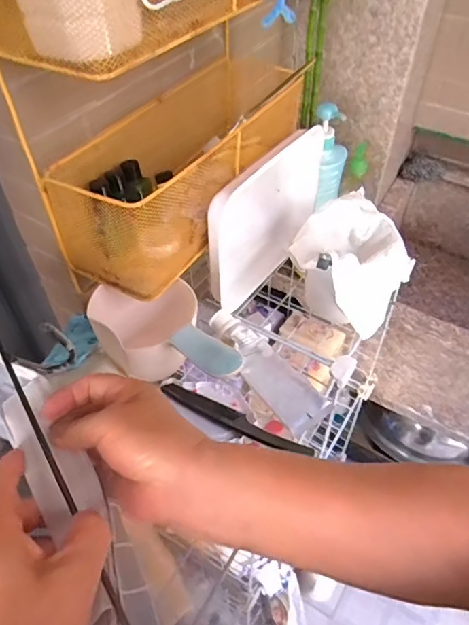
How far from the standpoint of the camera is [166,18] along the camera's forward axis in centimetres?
37.2

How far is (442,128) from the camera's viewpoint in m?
0.945

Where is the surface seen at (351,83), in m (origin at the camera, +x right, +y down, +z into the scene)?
(0.190, -0.373, 0.792)

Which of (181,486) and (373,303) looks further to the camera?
(373,303)

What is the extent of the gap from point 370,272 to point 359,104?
0.408 m

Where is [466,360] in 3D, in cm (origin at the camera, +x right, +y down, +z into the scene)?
(35.7, 7.4, 74.8)

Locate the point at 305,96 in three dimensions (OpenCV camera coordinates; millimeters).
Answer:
(115, -349, 785)

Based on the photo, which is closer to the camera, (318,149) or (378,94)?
(318,149)

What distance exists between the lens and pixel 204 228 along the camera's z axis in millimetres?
528

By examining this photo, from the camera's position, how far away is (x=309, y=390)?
53.7 centimetres

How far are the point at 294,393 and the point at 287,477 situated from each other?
25.7 cm

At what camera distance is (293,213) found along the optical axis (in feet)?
2.266

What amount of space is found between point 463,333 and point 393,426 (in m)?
0.505

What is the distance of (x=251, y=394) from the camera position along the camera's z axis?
0.541 meters

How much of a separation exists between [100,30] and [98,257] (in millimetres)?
221

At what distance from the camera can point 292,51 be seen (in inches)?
31.31

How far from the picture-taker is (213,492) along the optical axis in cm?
28.0

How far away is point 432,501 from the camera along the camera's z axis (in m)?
0.276

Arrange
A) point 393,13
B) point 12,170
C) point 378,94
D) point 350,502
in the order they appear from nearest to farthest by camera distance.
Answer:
point 350,502
point 12,170
point 393,13
point 378,94

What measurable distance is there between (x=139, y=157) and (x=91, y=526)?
44.8cm

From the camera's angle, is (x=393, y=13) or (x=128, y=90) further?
(x=393, y=13)

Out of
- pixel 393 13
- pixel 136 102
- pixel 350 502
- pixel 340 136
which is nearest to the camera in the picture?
pixel 350 502

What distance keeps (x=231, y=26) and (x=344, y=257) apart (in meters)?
0.354
